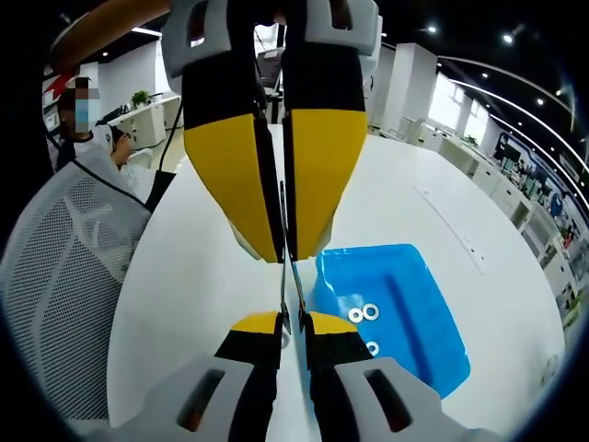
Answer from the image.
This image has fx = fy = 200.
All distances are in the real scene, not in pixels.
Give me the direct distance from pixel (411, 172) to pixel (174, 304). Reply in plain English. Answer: The distance separating pixel (411, 172) and pixel (174, 304) is roughly 0.645 meters.
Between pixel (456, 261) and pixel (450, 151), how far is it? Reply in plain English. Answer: Measured point to point, pixel (450, 151) and pixel (456, 261) are 3.059 meters apart.
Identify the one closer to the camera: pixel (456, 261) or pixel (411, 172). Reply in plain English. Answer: Comparing pixel (456, 261) with pixel (411, 172), the nearer to the camera is pixel (456, 261).
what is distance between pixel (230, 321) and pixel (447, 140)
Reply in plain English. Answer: Pixel (230, 321) and pixel (447, 140) sit about 3.358 meters from each other.
